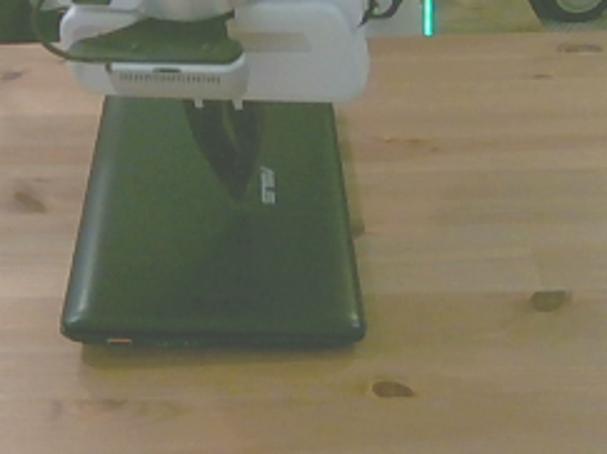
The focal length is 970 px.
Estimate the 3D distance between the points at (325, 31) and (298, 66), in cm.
3.3
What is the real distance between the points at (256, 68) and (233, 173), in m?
0.103
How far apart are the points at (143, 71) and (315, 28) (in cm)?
12.5
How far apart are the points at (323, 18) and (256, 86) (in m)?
0.071
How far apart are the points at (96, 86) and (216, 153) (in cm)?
9.5
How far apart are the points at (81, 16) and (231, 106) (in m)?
0.115
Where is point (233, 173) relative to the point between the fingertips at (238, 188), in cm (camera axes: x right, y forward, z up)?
-0.4, -2.4, 1.2
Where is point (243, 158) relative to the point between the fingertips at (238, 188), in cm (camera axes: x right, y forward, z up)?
0.3, -3.6, 2.4
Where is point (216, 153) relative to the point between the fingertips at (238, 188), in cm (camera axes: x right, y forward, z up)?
-1.6, -3.2, 2.7
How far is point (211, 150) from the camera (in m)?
0.675
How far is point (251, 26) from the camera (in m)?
0.590
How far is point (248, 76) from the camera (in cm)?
61.4
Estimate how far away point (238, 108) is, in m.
0.643
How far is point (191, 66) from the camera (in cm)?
62.2
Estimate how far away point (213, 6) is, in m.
0.565
